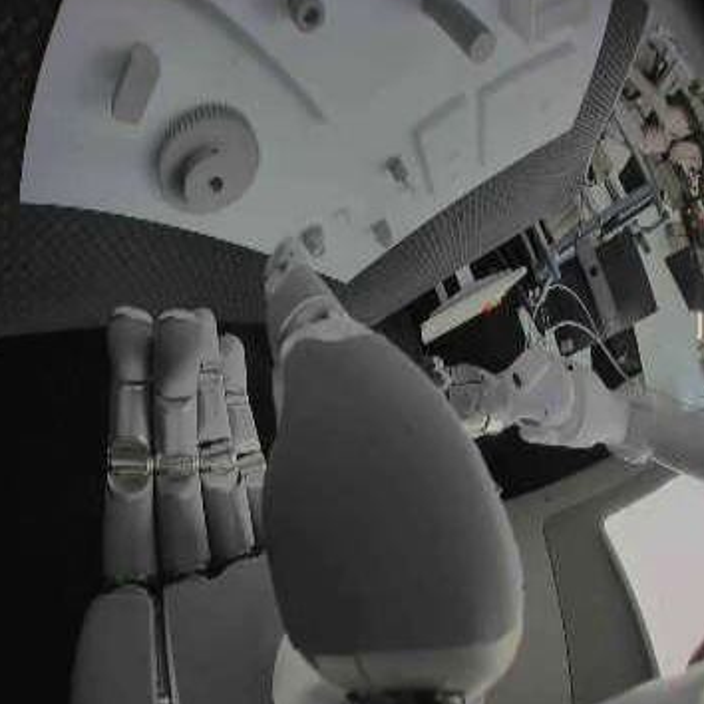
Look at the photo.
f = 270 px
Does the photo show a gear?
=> Yep.
